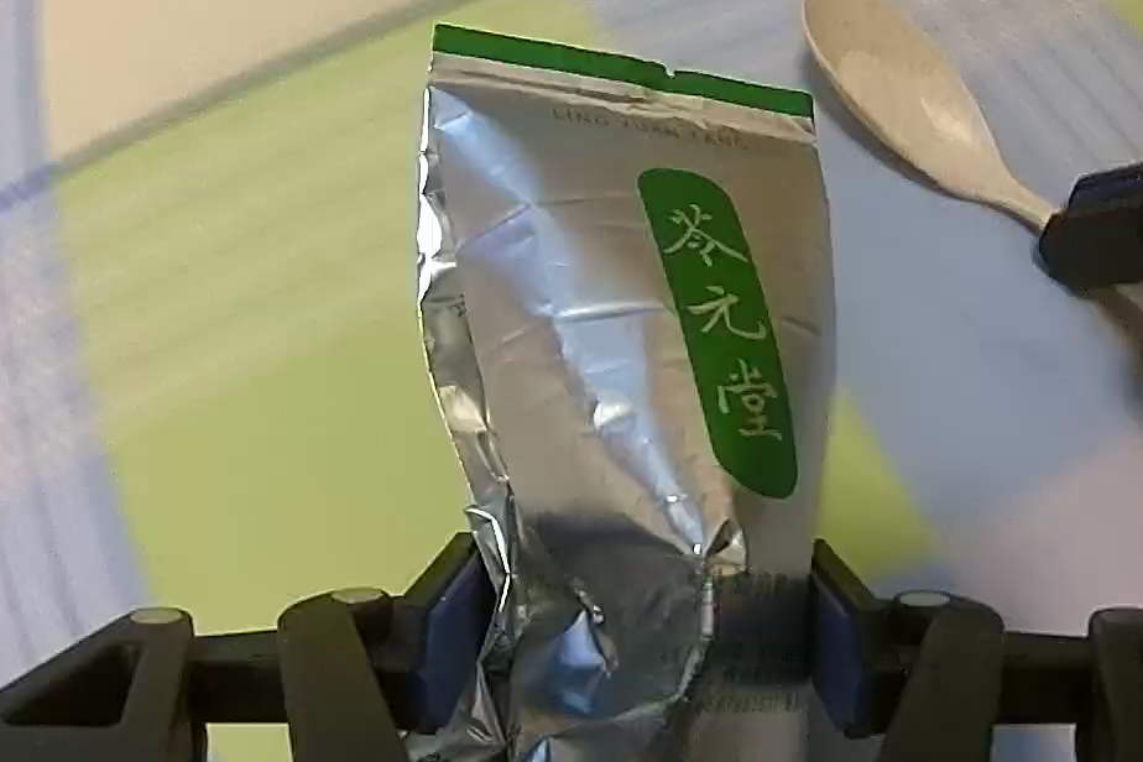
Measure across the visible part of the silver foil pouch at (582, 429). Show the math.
Actual span: about 5.6 cm
Edges: (448, 428), (824, 433)
Span in the image = sqrt((824 - 448)^2 + (433 - 428)^2) = 376 px
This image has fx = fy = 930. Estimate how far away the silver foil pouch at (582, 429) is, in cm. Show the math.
Depth = focal length * actual span / span in the image = 930 * 5.6 / 376 = 13.9 cm
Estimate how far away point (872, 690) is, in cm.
9.9
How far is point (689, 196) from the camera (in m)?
0.148
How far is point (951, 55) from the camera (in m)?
0.229
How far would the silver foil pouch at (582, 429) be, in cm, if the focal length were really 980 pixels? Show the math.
Depth = focal length * actual span / span in the image = 980 * 5.6 / 376 = 14.6 cm
